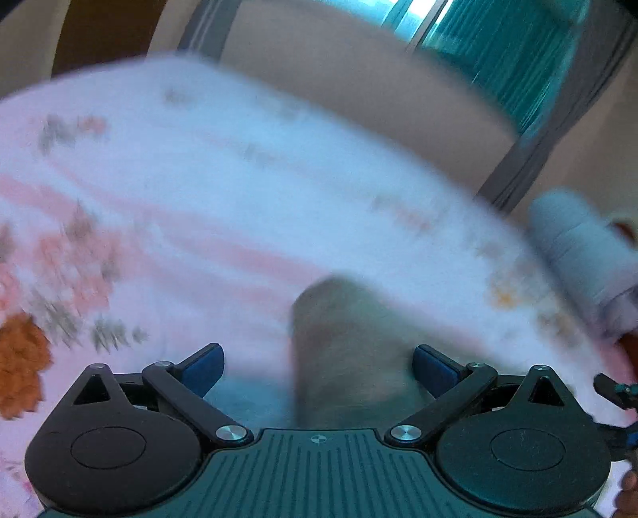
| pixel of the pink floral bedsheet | (199, 223) |
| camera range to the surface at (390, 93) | 46 inches |
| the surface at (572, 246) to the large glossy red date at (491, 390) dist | not in the image |
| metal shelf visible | NO |
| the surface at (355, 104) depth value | 47 inches |
